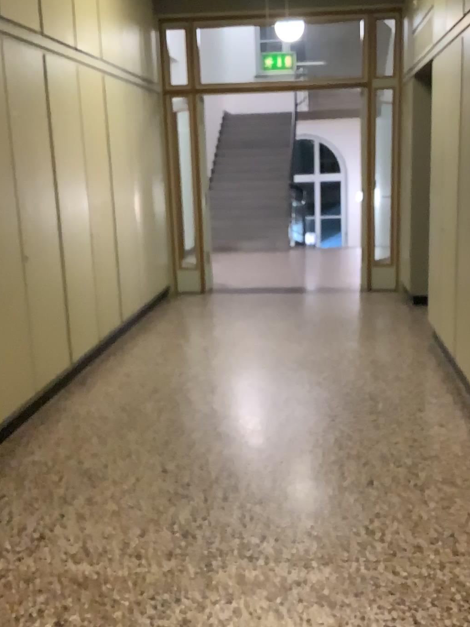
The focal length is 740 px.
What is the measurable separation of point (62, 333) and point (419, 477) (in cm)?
255

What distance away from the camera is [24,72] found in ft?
14.1

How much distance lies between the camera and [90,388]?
4.91 meters

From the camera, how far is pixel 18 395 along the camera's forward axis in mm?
4212

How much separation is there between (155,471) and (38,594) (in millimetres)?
1053

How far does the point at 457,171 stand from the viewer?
4505 mm

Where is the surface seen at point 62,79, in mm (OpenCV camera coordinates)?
(-1130, -1538, 4877)

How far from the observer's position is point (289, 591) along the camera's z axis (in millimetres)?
2565

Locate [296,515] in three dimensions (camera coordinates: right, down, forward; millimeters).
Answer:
(257, 845, 3093)

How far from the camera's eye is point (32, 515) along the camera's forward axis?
320 centimetres

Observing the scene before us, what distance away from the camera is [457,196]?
14.8ft

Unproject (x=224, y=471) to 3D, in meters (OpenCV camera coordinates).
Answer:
(-0.05, 0.76, 3.57)

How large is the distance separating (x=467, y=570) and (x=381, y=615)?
0.42 metres

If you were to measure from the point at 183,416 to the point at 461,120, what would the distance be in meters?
2.43

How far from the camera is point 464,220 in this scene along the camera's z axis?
14.1 ft

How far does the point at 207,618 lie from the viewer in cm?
244
